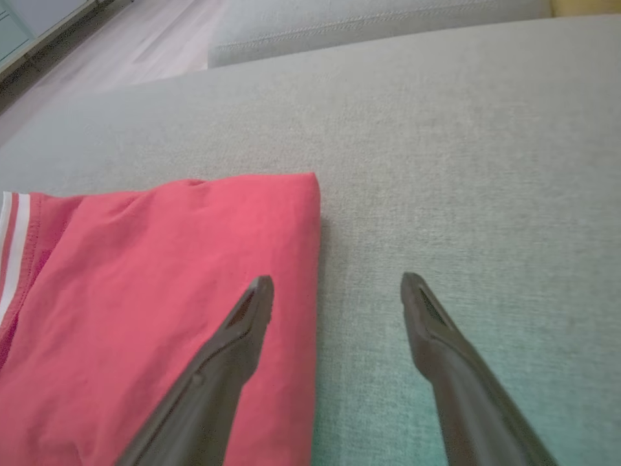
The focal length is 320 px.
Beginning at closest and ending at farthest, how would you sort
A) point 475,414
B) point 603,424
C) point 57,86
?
point 475,414, point 603,424, point 57,86

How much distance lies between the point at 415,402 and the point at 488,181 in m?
0.125

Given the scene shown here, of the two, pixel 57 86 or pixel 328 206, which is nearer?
pixel 328 206

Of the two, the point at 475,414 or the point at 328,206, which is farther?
the point at 328,206

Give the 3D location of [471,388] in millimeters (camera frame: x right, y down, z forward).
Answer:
(35, 33, 63)

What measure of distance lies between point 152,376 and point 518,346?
6.08 inches

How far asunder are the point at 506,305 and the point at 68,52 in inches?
117.32

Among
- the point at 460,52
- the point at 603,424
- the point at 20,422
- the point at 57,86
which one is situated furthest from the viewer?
the point at 57,86

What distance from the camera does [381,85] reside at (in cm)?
26.4

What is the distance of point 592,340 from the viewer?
11.9 centimetres

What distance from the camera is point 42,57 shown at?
213.0 cm

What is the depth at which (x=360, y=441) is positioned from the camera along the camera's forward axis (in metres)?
0.126

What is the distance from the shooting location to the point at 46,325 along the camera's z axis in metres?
0.173

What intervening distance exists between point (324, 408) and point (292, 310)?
1.86 inches

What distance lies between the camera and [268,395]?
0.117 meters

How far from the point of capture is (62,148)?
0.370m

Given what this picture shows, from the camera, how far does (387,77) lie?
271 millimetres

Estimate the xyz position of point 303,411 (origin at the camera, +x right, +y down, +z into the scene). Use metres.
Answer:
(-0.003, 0.070, 0.120)

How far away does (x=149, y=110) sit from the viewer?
1.196 feet

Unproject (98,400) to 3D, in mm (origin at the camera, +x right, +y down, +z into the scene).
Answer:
(-94, 74, 140)

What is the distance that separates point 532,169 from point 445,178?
0.047m

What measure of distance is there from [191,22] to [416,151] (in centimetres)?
217.8
